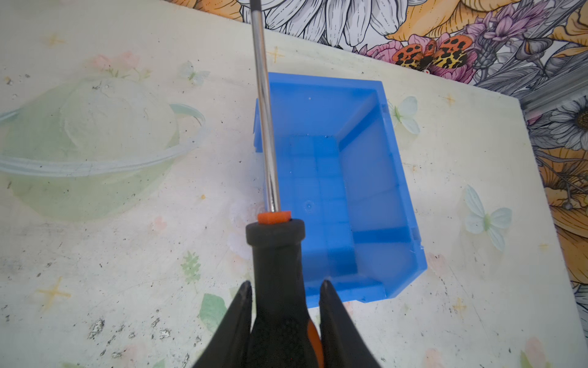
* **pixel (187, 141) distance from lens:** 30.0 centimeters
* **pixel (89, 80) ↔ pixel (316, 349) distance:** 41.3 centimeters
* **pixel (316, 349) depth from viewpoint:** 6.9 centimeters
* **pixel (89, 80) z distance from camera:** 29.5 centimeters
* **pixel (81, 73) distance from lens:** 29.6 centimeters
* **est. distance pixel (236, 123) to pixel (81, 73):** 22.6 centimeters
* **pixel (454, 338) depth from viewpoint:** 30.4 centimeters
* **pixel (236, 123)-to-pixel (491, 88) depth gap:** 17.9 centimeters
